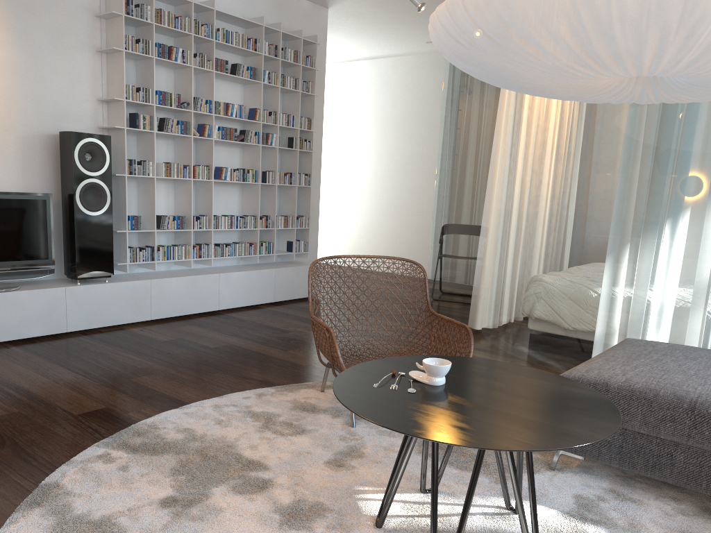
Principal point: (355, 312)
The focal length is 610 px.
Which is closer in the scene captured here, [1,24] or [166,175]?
[1,24]

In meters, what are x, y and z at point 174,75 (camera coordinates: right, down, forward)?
(-1.42, -1.86, 4.82)

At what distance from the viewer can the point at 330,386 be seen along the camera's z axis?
10.9 ft

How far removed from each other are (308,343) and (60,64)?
2509 mm

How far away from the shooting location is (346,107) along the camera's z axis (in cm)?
837

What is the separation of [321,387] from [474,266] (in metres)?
1.27

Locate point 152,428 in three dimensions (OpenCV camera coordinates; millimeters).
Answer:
(-871, 497, 2633)

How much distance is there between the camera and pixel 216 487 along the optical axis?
2151mm

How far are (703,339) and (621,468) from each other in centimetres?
103

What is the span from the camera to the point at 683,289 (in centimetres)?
311

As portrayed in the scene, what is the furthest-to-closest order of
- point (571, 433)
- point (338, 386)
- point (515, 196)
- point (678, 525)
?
point (515, 196) > point (678, 525) > point (338, 386) > point (571, 433)

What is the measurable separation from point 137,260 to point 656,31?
3875 mm

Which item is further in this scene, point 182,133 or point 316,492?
point 182,133

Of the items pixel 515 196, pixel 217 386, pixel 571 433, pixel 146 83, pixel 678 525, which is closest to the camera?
pixel 571 433

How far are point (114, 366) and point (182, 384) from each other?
1.73 ft

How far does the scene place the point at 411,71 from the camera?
768 cm

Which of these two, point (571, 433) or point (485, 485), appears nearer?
point (571, 433)

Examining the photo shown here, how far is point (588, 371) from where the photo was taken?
239 cm

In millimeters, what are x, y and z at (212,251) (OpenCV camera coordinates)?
(-1192, -508, 5104)

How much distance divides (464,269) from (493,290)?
0.24 m

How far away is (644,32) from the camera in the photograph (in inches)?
61.8

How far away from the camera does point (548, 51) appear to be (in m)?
1.76

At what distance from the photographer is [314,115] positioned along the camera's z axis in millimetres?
5783
